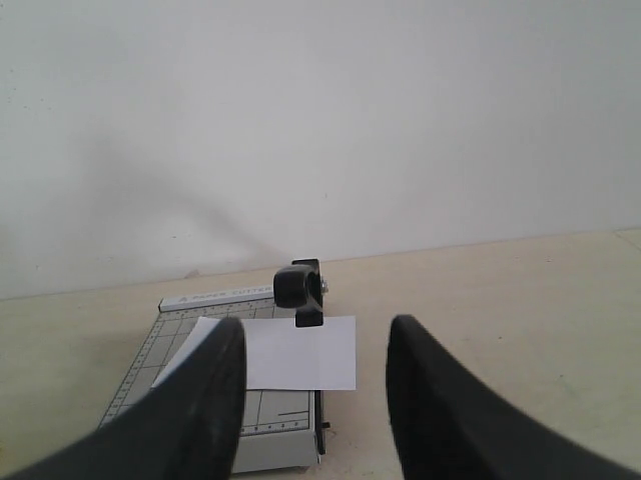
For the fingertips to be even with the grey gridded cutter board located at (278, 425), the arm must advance 19.7 cm.
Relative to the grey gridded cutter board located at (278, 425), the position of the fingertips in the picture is higher.
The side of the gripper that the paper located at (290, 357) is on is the left.
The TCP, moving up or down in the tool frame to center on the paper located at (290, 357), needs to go 20.7 cm down.
